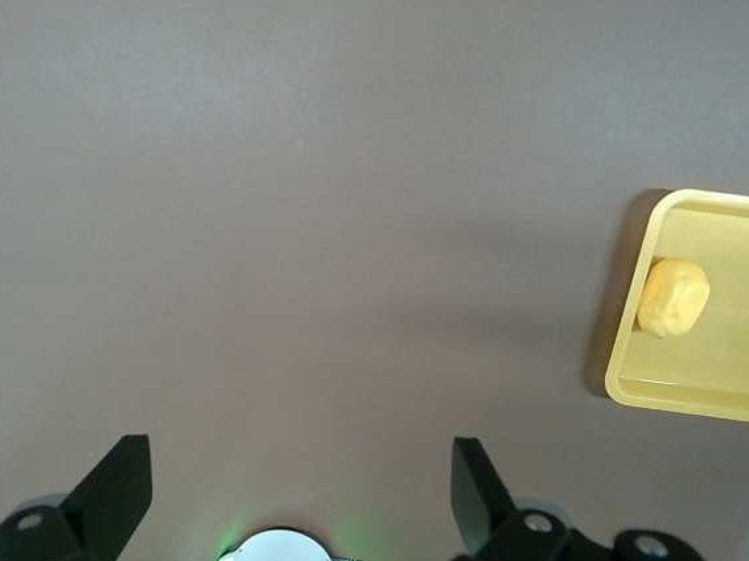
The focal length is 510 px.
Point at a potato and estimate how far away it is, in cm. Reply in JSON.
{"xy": [675, 295], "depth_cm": 55.0}
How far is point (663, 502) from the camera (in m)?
0.654
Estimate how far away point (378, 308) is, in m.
0.622
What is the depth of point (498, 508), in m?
0.114
